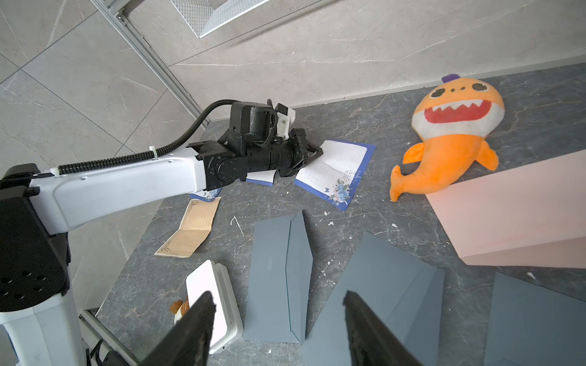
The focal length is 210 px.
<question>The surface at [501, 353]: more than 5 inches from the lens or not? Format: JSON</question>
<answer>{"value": true}</answer>
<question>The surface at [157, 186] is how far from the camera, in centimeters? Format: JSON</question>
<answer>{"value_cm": 27.4}</answer>
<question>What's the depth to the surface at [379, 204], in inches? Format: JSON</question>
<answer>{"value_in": 15.4}</answer>
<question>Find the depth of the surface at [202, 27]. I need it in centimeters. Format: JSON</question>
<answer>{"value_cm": 48.8}</answer>
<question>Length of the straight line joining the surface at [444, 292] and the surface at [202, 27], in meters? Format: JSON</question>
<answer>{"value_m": 0.676}</answer>
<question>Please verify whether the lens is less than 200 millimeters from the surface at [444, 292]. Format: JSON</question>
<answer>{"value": false}</answer>
